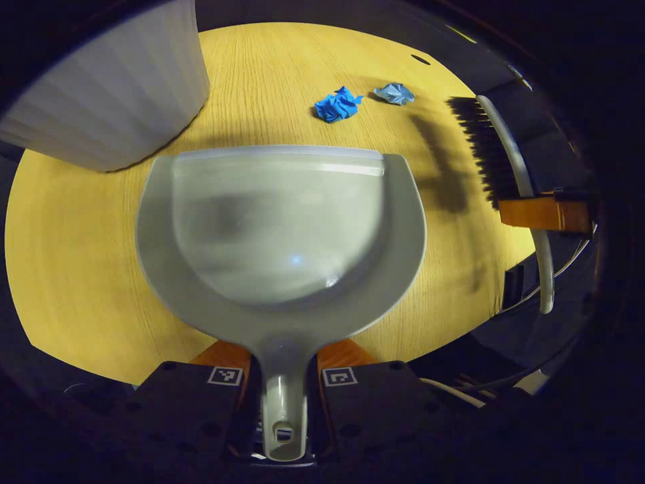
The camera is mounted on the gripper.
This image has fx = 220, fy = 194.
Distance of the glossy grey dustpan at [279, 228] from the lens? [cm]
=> ~15 centimeters
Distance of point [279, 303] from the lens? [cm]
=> ~14 centimeters
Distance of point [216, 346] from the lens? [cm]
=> ~10 centimeters
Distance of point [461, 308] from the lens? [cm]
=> ~22 centimeters
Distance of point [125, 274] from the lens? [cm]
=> ~14 centimeters
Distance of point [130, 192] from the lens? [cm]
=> ~14 centimeters
